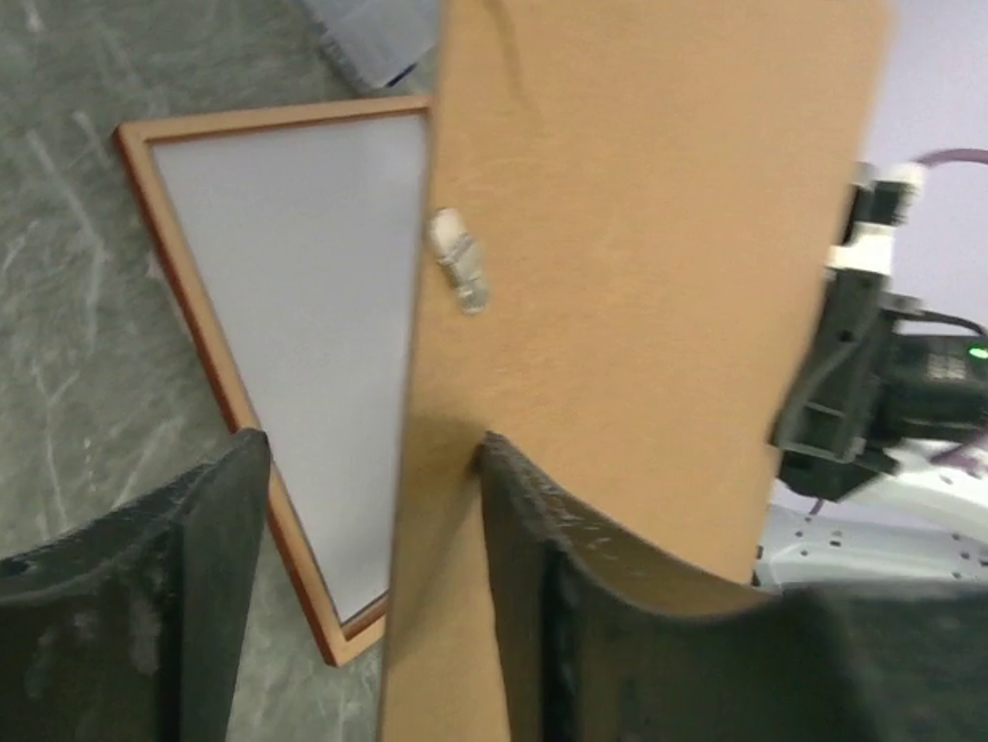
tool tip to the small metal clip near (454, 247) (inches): 1.9
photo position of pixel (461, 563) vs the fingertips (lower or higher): lower
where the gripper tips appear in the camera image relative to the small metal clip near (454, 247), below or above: below
